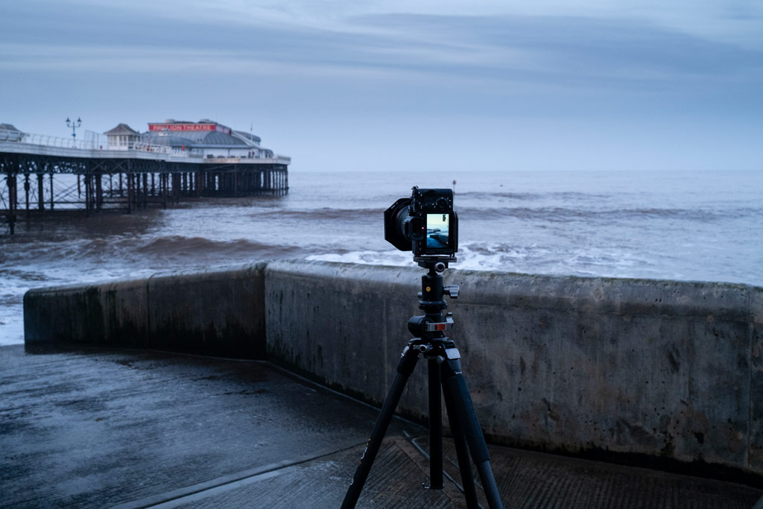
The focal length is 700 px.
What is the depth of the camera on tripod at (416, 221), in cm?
210.7
